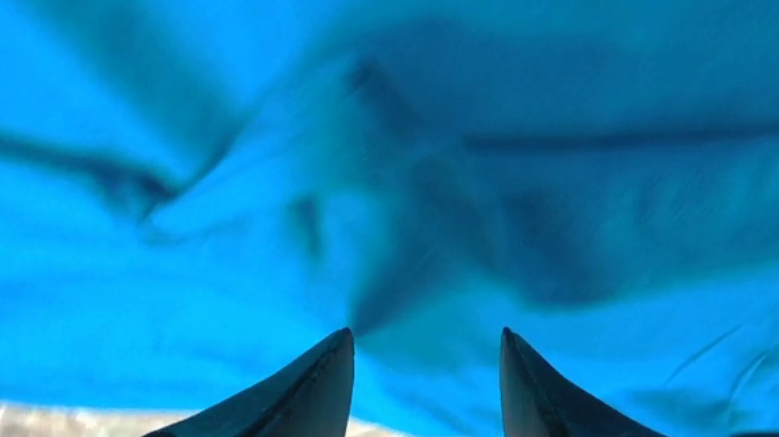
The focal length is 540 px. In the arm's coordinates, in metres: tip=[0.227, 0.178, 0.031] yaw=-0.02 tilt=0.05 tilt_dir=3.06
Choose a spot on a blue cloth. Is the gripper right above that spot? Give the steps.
Blue cloth: pixel (600, 154)
Spot straight below the gripper: (428, 302)
Gap right in the image ≈ 0.040 m
Gap up in the image ≈ 0.052 m
Image right, in the arm's axes = (cos(yaw), sin(yaw)) = (cos(-0.02), sin(-0.02)) = (1.000, -0.020)
Image up, in the arm's axes = (-sin(yaw), cos(yaw)) = (0.020, 1.000)
Move = gap right × image right + gap up × image up = 0.040 × (1.000, -0.020) + 0.052 × (0.020, 1.000) = (0.041, 0.051) m
New position = tip + move = (0.227, 0.178) + (0.041, 0.051) = (0.268, 0.229) m
Length of the move = √(0.041² + 0.051²) = 0.065 m
Lined up (within 0.02 m)? 0.065 ≥ 0.02, so no
